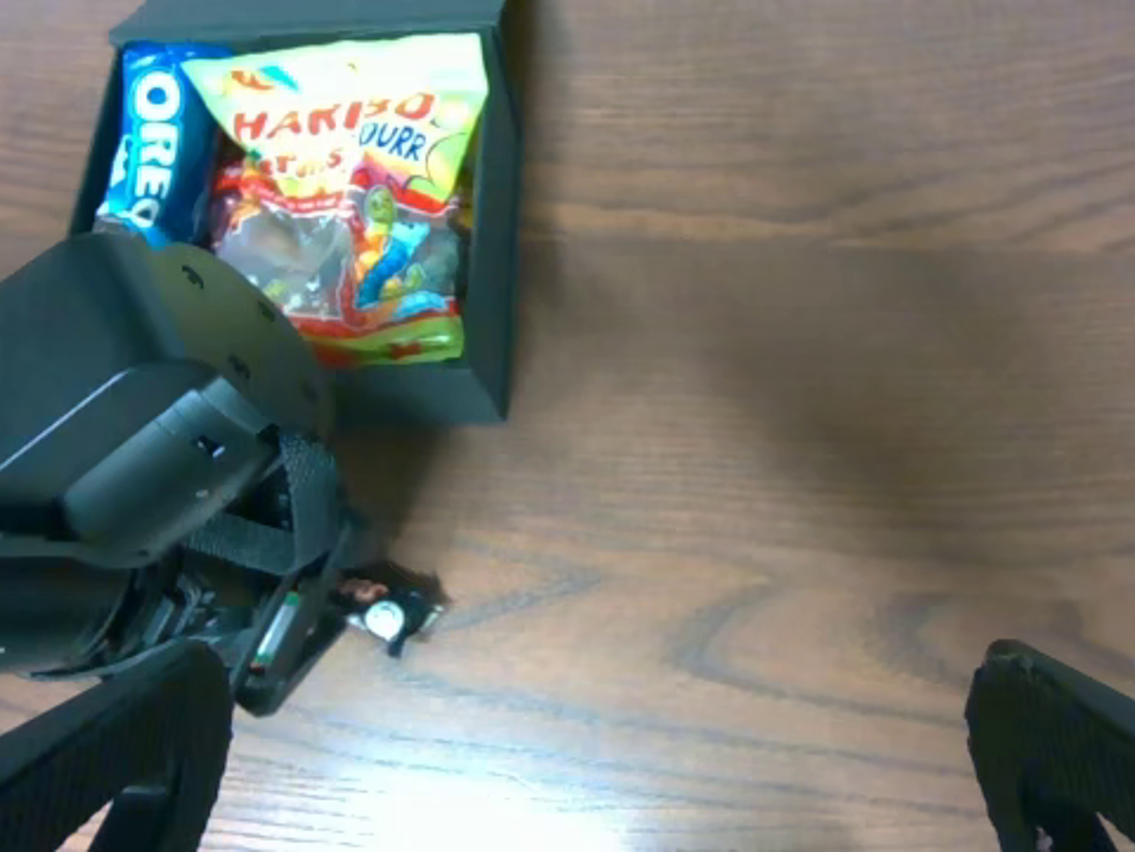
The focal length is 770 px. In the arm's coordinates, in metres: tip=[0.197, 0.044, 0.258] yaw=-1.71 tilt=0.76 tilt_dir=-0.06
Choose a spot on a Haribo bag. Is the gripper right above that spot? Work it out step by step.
Haribo bag: pixel (351, 114)
Going straight down, the gripper lands at: (638, 693)
Error right in the image ≈ -0.128 m
Error up in the image ≈ 0.252 m
Image right, in the arm's axes = (cos(yaw), sin(yaw)) = (cos(-1.71), sin(-1.71)) = (-0.139, -0.990)
Image up, in the arm's axes = (-sin(yaw), cos(yaw)) = (0.990, -0.139)
Move = error right · image right + error up · image up = -0.128 · (-0.139, -0.990) + 0.252 · (0.990, -0.139) = (0.267, 0.092) m
Target = tip + move = (0.197, 0.044) + (0.267, 0.092) = (0.464, 0.136) m
Distance to move = √(0.267² + 0.092²) = 0.282 m
Lined up (within 0.02 m)? 0.282 ≥ 0.02, so no
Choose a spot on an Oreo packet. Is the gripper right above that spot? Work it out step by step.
Oreo packet: pixel (166, 145)
Going straight down, the gripper lands at: (638, 693)
Error right in the image ≈ -0.215 m
Error up in the image ≈ 0.239 m
Image right, in the arm's axes = (cos(yaw), sin(yaw)) = (cos(-1.71), sin(-1.71)) = (-0.139, -0.990)
Image up, in the arm's axes = (-sin(yaw), cos(yaw)) = (0.990, -0.139)
Move = error right · image right + error up · image up = -0.215 · (-0.139, -0.990) + 0.239 · (0.990, -0.139) = (0.266, 0.180) m
Target = tip + move = (0.197, 0.044) + (0.266, 0.180) = (0.463, 0.224) m
Distance to move = √(0.266² + 0.180²) = 0.321 m
Lined up (within 0.02 m)? 0.321 ≥ 0.02, so no
